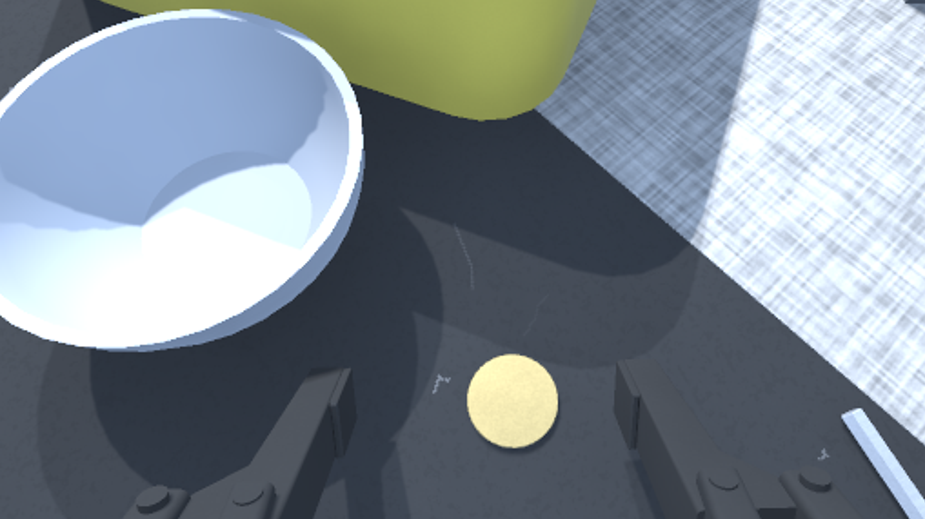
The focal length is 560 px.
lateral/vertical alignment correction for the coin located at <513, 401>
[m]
right 0.007 metres / down 0.009 metres

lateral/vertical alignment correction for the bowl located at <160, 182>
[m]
left 0.097 metres / up 0.040 metres

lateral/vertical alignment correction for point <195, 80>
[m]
left 0.084 metres / up 0.070 metres

